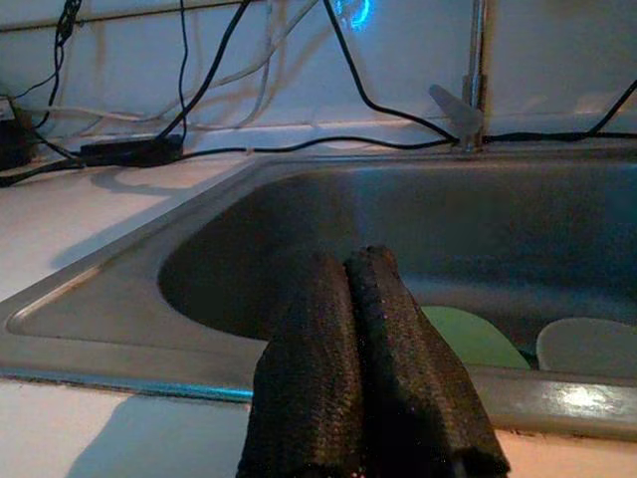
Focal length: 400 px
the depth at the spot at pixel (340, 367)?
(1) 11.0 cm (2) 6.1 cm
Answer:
2
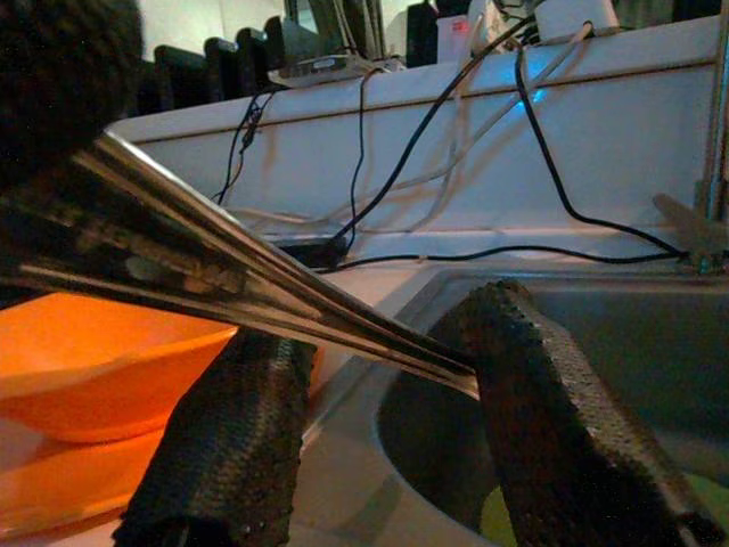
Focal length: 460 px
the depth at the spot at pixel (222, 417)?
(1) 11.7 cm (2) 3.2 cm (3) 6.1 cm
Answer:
3
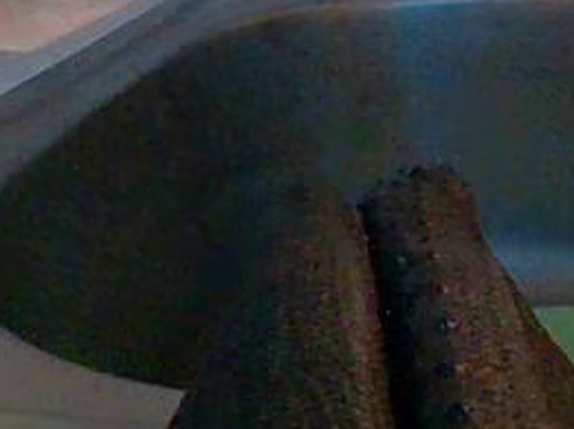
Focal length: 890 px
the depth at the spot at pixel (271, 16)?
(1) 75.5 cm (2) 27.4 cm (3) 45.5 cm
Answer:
3
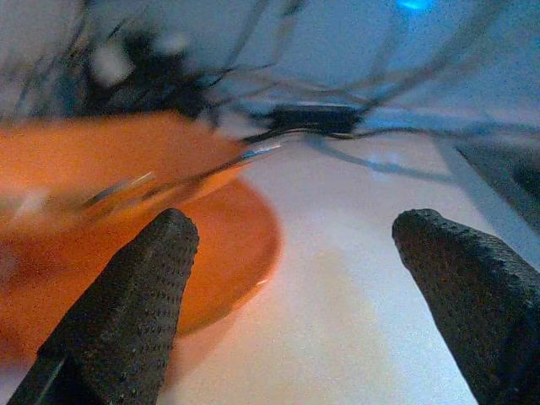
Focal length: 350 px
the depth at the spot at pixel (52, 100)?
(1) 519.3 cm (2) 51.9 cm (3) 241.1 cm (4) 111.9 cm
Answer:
2
